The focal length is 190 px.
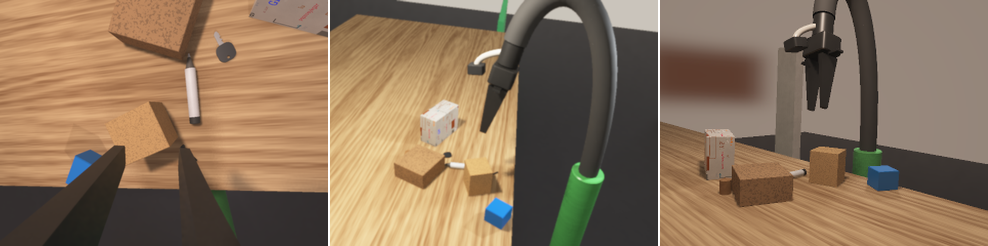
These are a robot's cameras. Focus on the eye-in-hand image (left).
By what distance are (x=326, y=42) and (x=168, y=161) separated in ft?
0.845

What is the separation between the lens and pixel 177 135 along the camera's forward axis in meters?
0.285

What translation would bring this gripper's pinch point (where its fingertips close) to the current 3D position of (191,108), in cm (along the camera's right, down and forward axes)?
(4.6, -4.4, 12.9)

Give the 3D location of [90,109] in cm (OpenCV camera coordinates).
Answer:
(-12.0, -2.2, 31.1)

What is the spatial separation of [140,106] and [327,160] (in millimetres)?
250

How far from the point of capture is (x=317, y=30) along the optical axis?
226 mm

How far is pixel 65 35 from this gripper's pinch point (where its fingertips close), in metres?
0.284

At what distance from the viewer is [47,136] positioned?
13.12 inches

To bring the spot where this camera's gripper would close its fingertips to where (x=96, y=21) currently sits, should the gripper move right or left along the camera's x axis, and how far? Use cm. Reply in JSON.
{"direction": "left", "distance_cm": 9.6}

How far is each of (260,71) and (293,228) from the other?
42.70 inches

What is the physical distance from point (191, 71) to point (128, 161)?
0.471 ft

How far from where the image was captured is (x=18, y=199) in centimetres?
133.4

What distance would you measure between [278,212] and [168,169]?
982 mm

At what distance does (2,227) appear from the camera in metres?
1.391

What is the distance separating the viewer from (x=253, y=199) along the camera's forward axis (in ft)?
3.285

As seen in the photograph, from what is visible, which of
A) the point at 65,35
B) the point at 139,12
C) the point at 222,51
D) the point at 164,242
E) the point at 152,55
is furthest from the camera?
the point at 164,242

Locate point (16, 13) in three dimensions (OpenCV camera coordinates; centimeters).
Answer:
(-25.0, -18.7, 32.3)

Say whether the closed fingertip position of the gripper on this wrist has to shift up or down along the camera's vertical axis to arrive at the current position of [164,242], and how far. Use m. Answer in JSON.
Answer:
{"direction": "down", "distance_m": 0.688}

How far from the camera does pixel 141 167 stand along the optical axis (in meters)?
0.302

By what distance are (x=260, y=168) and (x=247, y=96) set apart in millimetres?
102

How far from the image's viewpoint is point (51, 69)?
0.319 metres

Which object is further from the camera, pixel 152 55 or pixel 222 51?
pixel 152 55

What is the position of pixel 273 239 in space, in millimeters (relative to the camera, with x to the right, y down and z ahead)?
(575, 610, 999)

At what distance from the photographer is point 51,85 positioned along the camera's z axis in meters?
0.322

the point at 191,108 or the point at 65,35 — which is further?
the point at 65,35

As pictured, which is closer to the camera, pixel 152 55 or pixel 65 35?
pixel 152 55

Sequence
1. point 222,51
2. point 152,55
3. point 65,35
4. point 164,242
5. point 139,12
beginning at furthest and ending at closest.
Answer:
point 164,242, point 65,35, point 152,55, point 222,51, point 139,12
